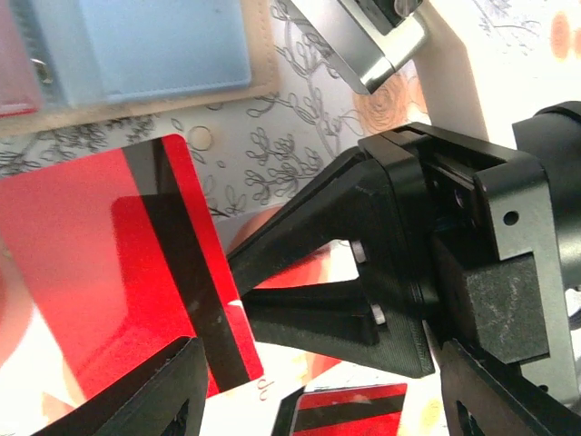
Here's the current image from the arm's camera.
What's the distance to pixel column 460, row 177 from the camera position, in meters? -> about 0.094 meters
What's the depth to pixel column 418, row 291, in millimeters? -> about 108 millimeters
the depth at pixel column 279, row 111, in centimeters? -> about 16.0 centimeters
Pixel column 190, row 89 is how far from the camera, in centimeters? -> about 13.2 centimeters
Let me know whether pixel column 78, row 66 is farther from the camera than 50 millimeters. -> yes
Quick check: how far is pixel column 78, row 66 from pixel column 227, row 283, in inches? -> about 2.9 inches
